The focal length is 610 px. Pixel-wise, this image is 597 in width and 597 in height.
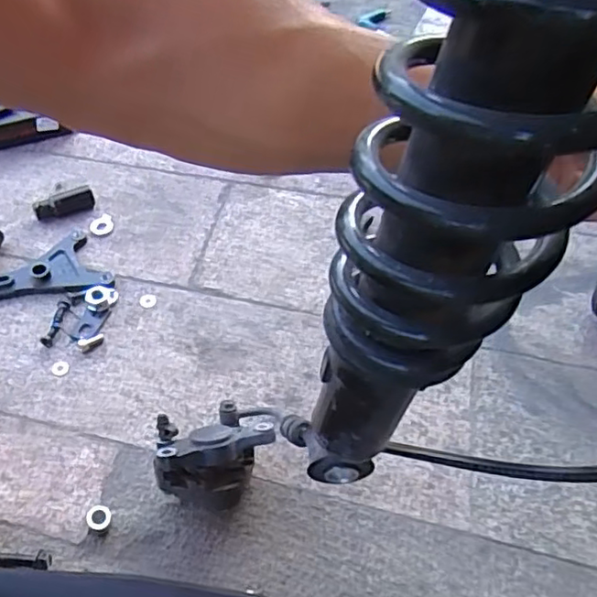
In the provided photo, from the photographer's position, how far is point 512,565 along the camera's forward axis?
0.509 meters

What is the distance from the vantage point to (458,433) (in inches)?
22.98

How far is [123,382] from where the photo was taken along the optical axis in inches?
22.87

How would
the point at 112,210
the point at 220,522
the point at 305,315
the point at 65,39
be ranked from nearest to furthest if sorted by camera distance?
the point at 65,39
the point at 220,522
the point at 305,315
the point at 112,210

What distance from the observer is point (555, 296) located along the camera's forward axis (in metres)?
0.706

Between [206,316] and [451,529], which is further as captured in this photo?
[206,316]

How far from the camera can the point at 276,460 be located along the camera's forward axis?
544mm

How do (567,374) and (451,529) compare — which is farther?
(567,374)

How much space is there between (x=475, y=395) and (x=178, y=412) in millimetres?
281

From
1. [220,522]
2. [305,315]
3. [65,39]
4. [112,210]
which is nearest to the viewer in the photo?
[65,39]

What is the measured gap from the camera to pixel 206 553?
48.3 centimetres

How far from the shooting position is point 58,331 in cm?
60.5

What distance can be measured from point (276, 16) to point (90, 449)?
40.8cm

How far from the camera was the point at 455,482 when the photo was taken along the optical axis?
0.551m

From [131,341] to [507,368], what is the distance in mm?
372

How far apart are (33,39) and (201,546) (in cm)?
40.1

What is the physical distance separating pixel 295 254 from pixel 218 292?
0.106 metres

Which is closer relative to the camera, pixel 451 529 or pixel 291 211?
pixel 451 529

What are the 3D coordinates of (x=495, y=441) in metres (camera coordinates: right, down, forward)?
(0.168, 0.129, 0.582)

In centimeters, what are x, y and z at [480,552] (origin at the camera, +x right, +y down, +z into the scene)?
(13.8, 20.3, 51.3)

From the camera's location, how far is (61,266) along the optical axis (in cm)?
65.9

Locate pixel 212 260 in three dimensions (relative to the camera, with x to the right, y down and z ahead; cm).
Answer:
(-10.3, -4.4, 69.6)

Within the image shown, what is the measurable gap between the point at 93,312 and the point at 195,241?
0.154 metres
